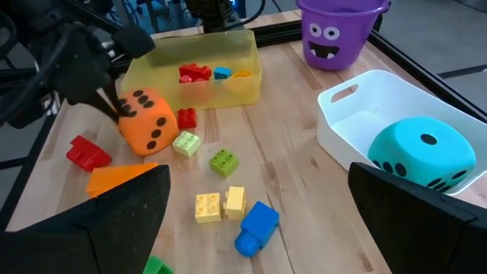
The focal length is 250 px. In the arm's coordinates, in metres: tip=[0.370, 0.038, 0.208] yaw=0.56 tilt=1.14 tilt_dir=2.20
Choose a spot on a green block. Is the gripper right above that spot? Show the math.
Green block: at (223, 160)
Where the gripper would land: below the image
Error right in the image ≈ -0.066 m
Error up in the image ≈ 0.165 m
Image right, in the arm's axes = (cos(yaw), sin(yaw)) = (cos(0.56), sin(0.56)) = (0.847, 0.531)
Image up, in the arm's axes = (-sin(yaw), cos(yaw)) = (-0.531, 0.847)
Move = error right × image right + error up × image up = -0.066 × (0.847, 0.531) + 0.165 × (-0.531, 0.847) = (-0.144, 0.105) m
New position = tip + move = (0.370, 0.038) + (-0.144, 0.105) = (0.226, 0.143) m
Length of the move = √((-0.144)² + 0.105²) = 0.178 m
Lined up (within 0.02 m)? 0.178 ≥ 0.02, so no
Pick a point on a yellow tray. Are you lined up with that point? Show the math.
Yellow tray: at (190, 87)
Where the gripper would land: below the image
Error right in the image ≈ -0.123 m
Error up in the image ≈ 0.298 m
Image right, in the arm's axes = (cos(yaw), sin(yaw)) = (cos(0.56), sin(0.56)) = (0.847, 0.531)
Image up, in the arm's axes = (-sin(yaw), cos(yaw)) = (-0.531, 0.847)
Move = error right × image right + error up × image up = -0.123 × (0.847, 0.531) + 0.298 × (-0.531, 0.847) = (-0.262, 0.187) m
New position = tip + move = (0.370, 0.038) + (-0.262, 0.187) = (0.108, 0.225) m
Length of the move = √((-0.262)² + 0.187²) = 0.322 m
Lined up (within 0.02 m)? 0.322 ≥ 0.02, so no
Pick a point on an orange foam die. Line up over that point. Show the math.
Orange foam die: at (147, 121)
Where the gripper would land: below the image
Error right in the image ≈ -0.174 m
Error up in the image ≈ 0.208 m
Image right, in the arm's axes = (cos(yaw), sin(yaw)) = (cos(0.56), sin(0.56)) = (0.847, 0.531)
Image up, in the arm's axes = (-sin(yaw), cos(yaw)) = (-0.531, 0.847)
Move = error right × image right + error up × image up = -0.174 × (0.847, 0.531) + 0.208 × (-0.531, 0.847) = (-0.258, 0.084) m
New position = tip + move = (0.370, 0.038) + (-0.258, 0.084) = (0.112, 0.122) m
Length of the move = √((-0.258)² + 0.084²) = 0.271 m
Already lined up (within 0.02 m)? 0.271 ≥ 0.02, so no
